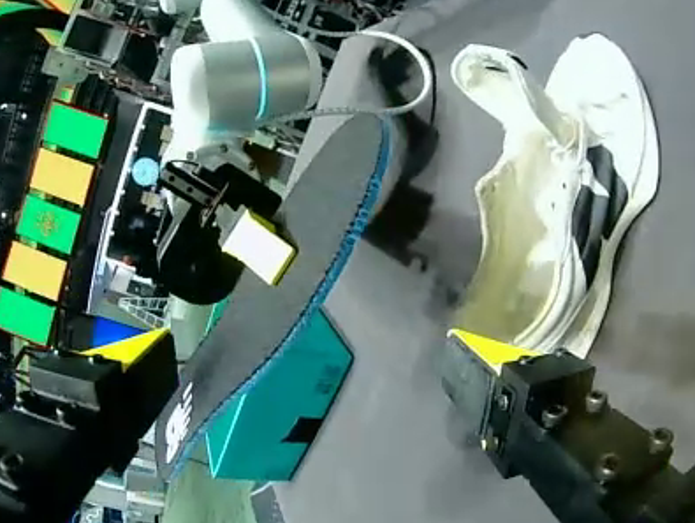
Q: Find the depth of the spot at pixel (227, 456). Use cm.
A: 51.9 cm.
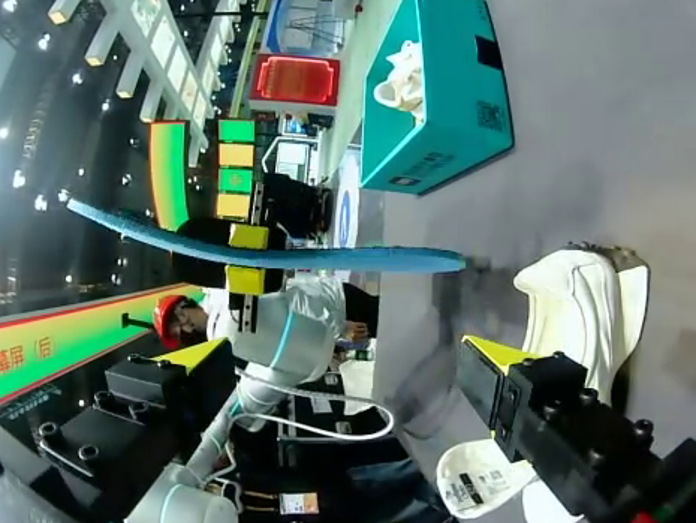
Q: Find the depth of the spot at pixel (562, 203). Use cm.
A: 29.4 cm.
